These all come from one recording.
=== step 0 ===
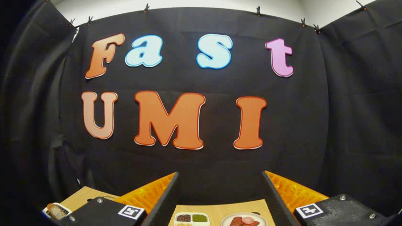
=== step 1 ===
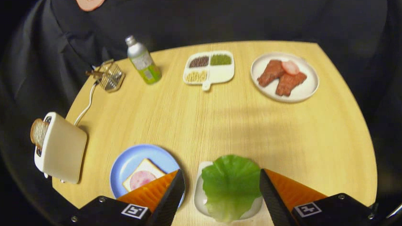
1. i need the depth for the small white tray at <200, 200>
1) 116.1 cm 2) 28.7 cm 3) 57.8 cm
2) 28.7 cm
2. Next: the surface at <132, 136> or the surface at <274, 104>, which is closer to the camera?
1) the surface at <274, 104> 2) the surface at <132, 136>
1) the surface at <274, 104>
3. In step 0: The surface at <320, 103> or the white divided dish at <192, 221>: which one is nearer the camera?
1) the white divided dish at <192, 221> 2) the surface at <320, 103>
1) the white divided dish at <192, 221>
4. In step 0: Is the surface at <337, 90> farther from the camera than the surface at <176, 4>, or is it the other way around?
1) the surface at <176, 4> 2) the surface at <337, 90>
1) the surface at <176, 4>
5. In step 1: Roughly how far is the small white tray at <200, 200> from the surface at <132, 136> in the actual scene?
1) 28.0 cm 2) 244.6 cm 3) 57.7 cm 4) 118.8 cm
1) 28.0 cm
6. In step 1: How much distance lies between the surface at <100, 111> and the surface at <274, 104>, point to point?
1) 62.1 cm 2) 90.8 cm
1) 62.1 cm
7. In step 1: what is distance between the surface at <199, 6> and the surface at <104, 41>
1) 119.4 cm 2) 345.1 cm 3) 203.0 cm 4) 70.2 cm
4) 70.2 cm
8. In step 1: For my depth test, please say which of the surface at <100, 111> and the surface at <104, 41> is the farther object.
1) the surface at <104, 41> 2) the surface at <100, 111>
1) the surface at <104, 41>
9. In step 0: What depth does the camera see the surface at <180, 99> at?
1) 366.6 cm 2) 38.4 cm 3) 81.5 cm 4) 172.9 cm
3) 81.5 cm
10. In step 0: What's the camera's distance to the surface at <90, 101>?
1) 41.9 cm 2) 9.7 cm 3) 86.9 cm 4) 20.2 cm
3) 86.9 cm
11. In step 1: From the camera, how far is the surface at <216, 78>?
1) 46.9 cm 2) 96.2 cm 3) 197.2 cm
1) 46.9 cm
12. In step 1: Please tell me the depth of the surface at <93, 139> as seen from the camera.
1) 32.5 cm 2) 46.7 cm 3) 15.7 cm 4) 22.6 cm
2) 46.7 cm
